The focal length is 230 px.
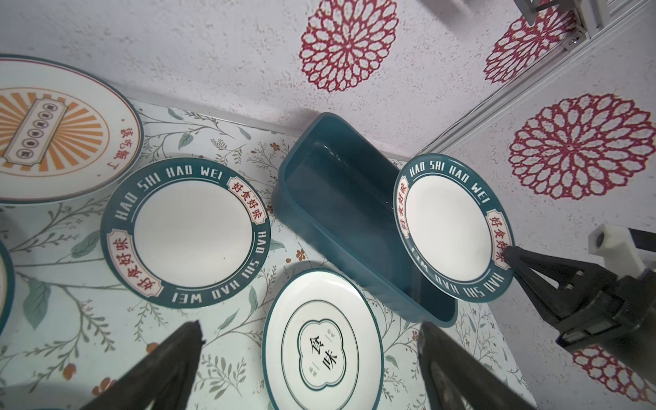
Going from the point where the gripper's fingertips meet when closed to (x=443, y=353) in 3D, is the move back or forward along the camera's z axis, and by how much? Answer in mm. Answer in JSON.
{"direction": "back", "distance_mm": 18}

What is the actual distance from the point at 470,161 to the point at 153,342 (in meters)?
0.794

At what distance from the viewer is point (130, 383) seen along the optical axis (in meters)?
0.063

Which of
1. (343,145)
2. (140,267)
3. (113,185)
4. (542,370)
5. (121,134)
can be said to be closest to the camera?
(140,267)

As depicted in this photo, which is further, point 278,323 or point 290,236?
point 290,236

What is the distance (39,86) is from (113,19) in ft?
0.372

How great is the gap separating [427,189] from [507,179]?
460 millimetres

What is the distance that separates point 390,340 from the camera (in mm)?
364

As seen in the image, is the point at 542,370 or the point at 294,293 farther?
the point at 542,370

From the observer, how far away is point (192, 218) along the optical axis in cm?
29.1

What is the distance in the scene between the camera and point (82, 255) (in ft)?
0.733

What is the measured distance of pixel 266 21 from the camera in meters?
0.332

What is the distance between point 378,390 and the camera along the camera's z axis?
0.968 feet

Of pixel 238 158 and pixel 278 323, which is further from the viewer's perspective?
pixel 238 158

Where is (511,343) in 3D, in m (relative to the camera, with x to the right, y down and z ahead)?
(0.503, 0.323, 0.564)

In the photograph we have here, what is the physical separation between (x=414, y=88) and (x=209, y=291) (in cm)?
54.5

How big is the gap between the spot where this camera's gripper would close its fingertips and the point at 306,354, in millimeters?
232

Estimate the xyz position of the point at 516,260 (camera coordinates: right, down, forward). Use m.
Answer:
(0.256, 0.065, 0.281)

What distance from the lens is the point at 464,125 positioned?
0.649 meters

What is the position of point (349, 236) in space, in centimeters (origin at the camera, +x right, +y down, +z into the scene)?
(7.1, 5.6, 40.8)

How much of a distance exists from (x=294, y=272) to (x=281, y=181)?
126 mm

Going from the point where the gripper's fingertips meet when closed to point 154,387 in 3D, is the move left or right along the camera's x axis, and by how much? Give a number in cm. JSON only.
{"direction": "left", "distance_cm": 4.4}

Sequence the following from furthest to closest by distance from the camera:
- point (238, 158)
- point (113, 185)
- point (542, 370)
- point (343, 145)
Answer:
point (542, 370), point (343, 145), point (238, 158), point (113, 185)

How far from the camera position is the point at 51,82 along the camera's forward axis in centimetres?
27.1

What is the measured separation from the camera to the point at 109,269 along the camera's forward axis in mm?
229

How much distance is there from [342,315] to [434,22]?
48.2cm

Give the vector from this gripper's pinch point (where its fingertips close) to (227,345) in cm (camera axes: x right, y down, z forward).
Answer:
(-8.8, 9.5, 15.7)
